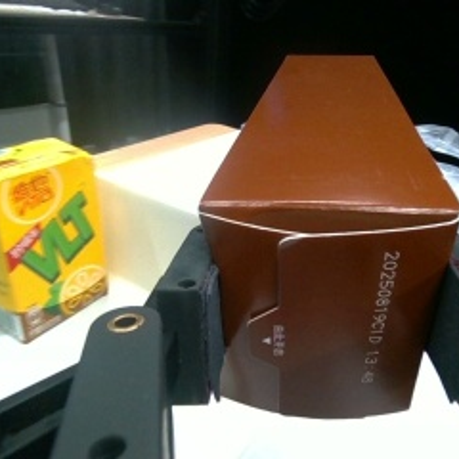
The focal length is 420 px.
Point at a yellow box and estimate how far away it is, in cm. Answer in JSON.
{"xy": [21, 188], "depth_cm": 21.5}
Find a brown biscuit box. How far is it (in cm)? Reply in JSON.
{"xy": [331, 213], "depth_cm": 7.5}
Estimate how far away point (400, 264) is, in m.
0.078
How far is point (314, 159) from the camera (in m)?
0.093
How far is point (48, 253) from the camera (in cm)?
24.3
